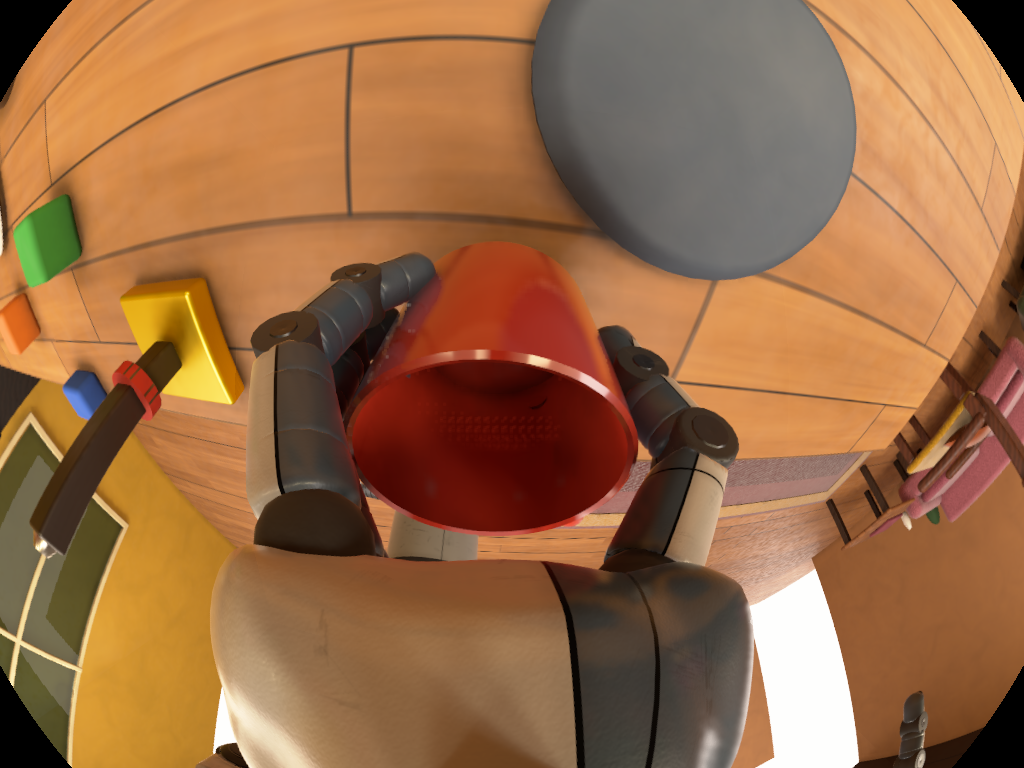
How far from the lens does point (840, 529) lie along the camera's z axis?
1969 millimetres

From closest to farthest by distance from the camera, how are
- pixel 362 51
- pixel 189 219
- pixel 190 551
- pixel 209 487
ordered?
1. pixel 362 51
2. pixel 189 219
3. pixel 209 487
4. pixel 190 551

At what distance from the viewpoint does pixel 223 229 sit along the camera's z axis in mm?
146

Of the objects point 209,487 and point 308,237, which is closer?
point 308,237

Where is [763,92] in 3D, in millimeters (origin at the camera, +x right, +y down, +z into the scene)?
(113, -130, 89)

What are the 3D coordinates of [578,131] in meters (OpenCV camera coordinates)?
(0.027, -0.101, 0.114)

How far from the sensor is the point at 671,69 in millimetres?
91

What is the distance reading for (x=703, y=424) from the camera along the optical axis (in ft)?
0.296

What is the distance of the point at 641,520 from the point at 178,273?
295 millimetres

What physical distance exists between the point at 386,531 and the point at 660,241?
7.781 ft

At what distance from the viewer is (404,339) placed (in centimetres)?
8.1

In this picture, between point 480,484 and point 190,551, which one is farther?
point 190,551

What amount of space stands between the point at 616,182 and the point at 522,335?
0.329 feet

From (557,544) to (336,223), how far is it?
7.772ft

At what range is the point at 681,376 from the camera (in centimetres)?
22.3

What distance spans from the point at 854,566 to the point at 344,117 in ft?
20.581

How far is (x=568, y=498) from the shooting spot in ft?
0.396

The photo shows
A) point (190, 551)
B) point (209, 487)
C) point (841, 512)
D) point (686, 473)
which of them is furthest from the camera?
point (841, 512)

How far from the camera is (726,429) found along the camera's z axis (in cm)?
9.0

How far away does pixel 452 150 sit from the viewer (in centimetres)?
13.5

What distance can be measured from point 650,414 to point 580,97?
0.401 ft

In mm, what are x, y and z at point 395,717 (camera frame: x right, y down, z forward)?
(-10, 28, 19)

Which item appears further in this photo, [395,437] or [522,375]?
[522,375]
